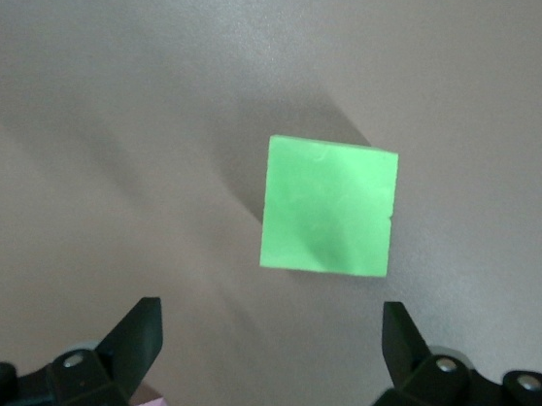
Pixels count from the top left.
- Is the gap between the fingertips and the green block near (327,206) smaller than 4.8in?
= yes
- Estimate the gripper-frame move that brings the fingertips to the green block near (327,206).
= 1.0in to the right, 1.9in up, 0.5in forward
